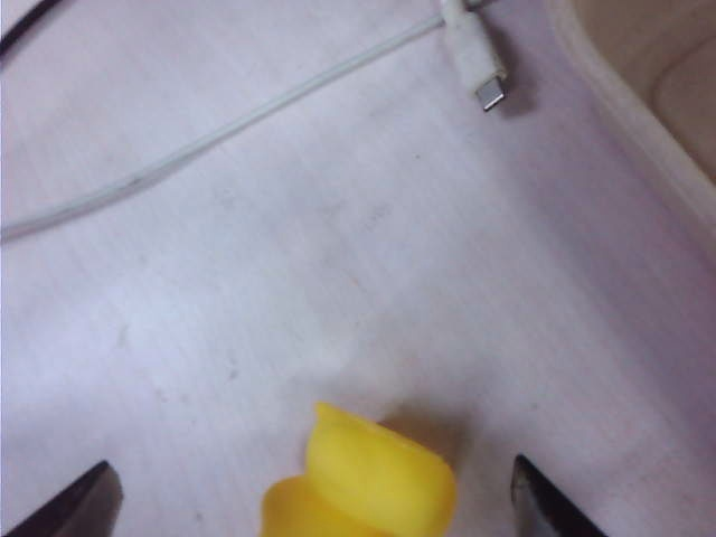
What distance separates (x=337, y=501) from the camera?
0.349 feet

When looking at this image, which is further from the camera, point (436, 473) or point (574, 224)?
point (574, 224)

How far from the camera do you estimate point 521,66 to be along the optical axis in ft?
0.504

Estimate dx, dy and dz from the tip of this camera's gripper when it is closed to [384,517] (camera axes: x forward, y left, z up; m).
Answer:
(0.007, -0.013, -0.013)

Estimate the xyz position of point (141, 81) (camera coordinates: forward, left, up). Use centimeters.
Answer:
(18.9, 8.2, 6.9)

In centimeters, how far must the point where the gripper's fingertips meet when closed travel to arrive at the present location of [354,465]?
1.3

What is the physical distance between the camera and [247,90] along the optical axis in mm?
176

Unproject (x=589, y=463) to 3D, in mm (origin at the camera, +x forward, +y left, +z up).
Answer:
(126, -55, -48)

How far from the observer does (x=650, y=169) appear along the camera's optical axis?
130mm

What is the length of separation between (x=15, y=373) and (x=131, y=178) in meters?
0.076

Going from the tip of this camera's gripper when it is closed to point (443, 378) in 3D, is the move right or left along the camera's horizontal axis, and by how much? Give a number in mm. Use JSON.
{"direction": "right", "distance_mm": 30}

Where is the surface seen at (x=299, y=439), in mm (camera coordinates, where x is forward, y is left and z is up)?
(144, 18, -49)

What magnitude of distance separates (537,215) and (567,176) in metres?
0.014

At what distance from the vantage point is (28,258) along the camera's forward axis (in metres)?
0.182

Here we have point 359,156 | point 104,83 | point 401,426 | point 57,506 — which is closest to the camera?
point 57,506

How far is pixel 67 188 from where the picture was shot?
185 millimetres

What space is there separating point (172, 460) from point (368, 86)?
0.130 meters

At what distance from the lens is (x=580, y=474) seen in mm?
125

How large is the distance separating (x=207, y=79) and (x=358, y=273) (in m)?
0.092

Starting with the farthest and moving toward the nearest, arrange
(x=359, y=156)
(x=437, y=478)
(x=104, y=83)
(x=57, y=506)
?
(x=104, y=83), (x=359, y=156), (x=437, y=478), (x=57, y=506)

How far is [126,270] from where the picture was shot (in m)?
0.171

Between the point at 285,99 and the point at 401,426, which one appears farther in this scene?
the point at 285,99

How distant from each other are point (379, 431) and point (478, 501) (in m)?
0.037

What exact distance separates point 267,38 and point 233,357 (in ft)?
0.363

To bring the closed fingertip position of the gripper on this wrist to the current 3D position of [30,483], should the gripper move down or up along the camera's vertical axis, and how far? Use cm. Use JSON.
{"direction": "down", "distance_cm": 3.2}

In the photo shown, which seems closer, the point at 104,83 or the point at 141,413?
the point at 141,413

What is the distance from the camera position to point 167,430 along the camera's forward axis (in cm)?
15.4
